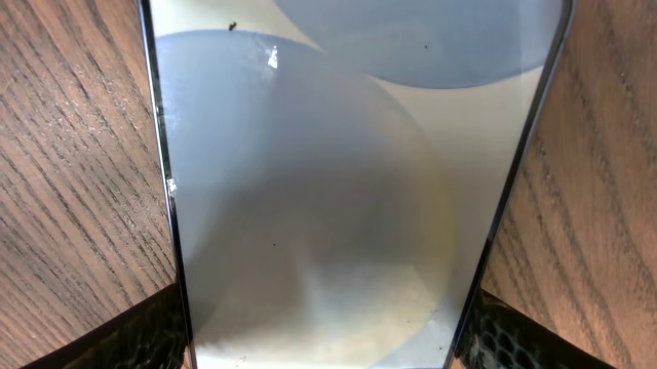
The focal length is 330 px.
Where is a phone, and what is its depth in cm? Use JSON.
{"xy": [347, 109], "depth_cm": 7.0}
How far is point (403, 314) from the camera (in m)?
0.089
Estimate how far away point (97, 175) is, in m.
0.081
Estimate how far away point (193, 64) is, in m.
0.067
